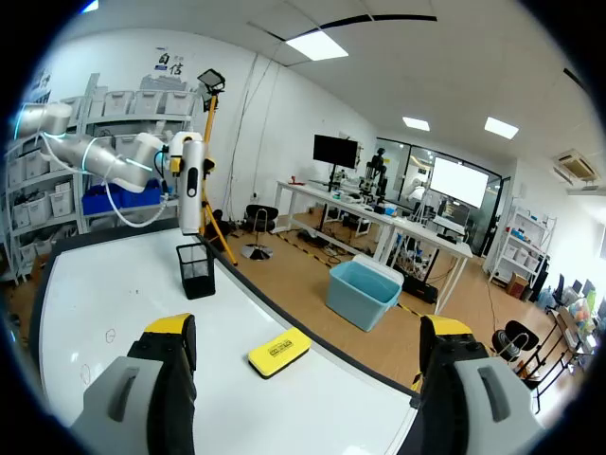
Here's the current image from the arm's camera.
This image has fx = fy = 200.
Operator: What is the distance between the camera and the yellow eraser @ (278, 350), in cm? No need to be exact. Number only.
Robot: 28
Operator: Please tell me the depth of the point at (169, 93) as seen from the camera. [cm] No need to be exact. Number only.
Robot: 113
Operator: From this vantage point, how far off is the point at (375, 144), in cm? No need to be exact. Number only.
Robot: 546
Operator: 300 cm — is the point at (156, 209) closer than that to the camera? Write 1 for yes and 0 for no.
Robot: 1
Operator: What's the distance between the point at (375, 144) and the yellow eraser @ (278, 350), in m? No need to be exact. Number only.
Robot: 6.28
